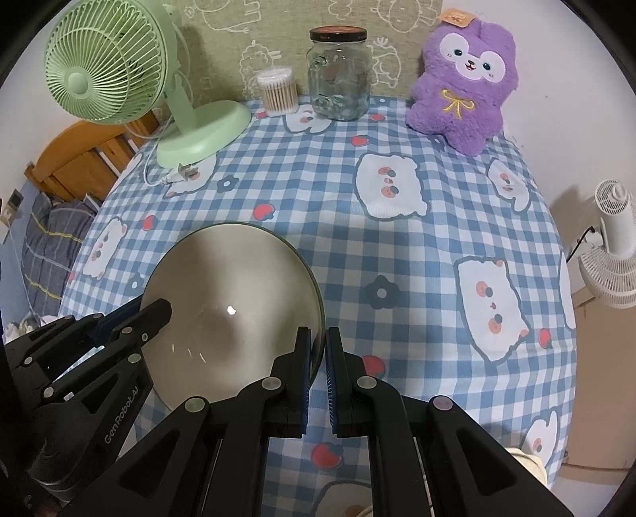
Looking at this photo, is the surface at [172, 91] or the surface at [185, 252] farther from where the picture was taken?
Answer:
The more distant is the surface at [172, 91].
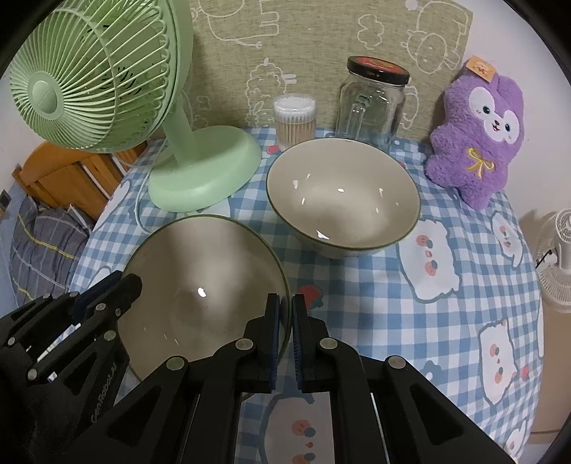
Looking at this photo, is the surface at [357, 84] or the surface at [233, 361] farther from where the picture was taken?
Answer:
The more distant is the surface at [357, 84].
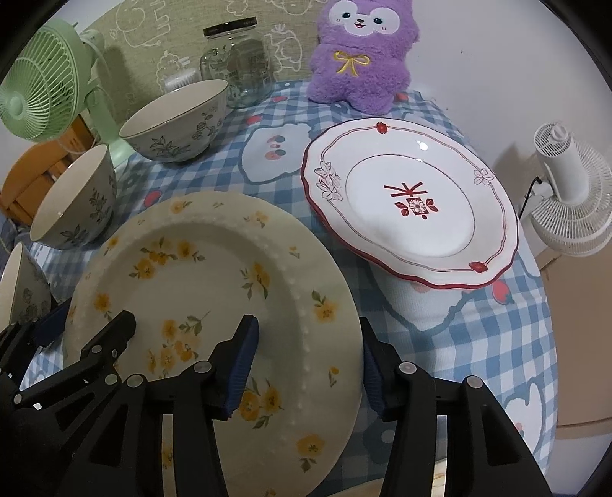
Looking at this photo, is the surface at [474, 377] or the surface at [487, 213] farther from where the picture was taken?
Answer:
The more distant is the surface at [487, 213].
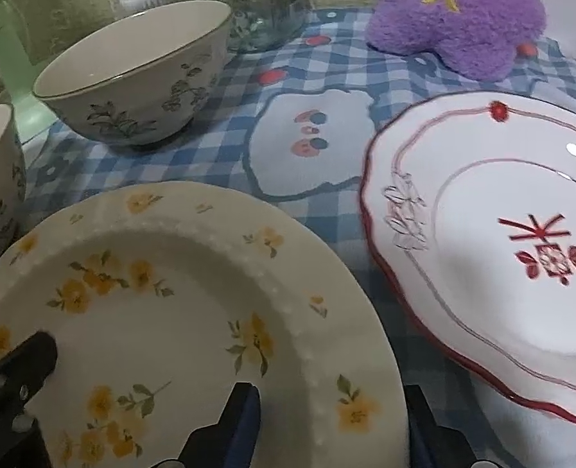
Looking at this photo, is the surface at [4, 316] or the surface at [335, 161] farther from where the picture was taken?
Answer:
The more distant is the surface at [335, 161].
